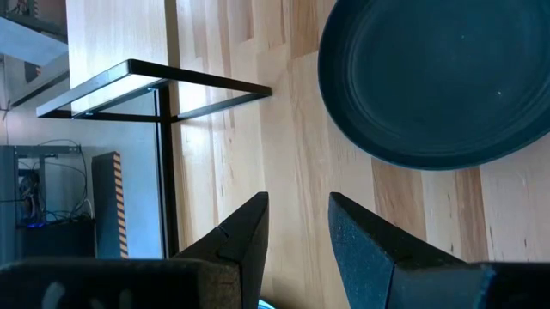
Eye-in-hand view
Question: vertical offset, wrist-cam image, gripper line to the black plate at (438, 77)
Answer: up by 3.8cm

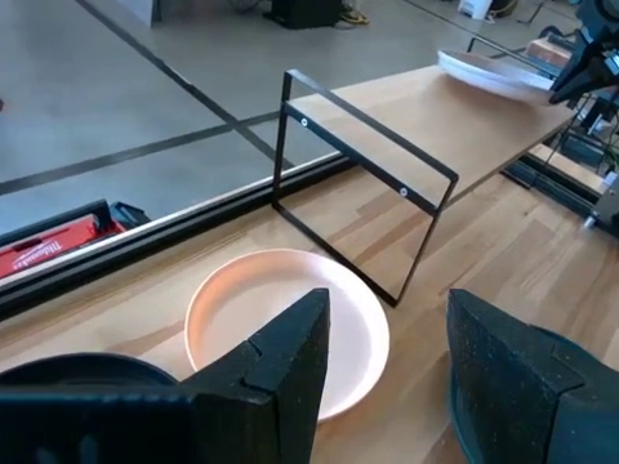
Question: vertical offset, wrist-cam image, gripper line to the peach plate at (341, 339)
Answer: down by 18.1cm

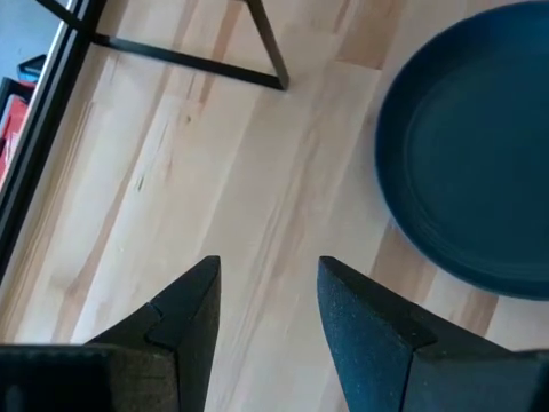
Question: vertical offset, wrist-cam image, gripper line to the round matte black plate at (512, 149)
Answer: up by 0.6cm

